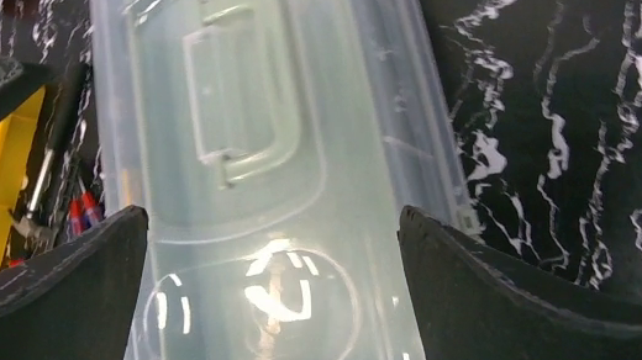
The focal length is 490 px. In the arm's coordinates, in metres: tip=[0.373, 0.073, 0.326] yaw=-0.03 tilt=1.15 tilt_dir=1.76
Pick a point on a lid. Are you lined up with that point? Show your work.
Lid: pixel (251, 164)
Where the gripper would land if it went straight down: (372, 237)
Gap right in the picture ≈ -0.064 m
Gap up in the picture ≈ 0.042 m
Picture right, in the arm's axes = (cos(yaw), sin(yaw)) = (cos(-0.03), sin(-0.03)) = (1.000, -0.030)
Picture up, in the arm's axes = (-sin(yaw), cos(yaw)) = (0.030, 1.000)
Move = gap right × picture right + gap up × picture up = -0.064 × (1.000, -0.030) + 0.042 × (0.030, 1.000) = (-0.063, 0.044) m
Target = tip + move = (0.373, 0.073) + (-0.063, 0.044) = (0.310, 0.117) m
Distance to move = √((-0.063)² + 0.044²) = 0.077 m
Lined up (within 0.02 m)? 0.077 ≥ 0.02, so no
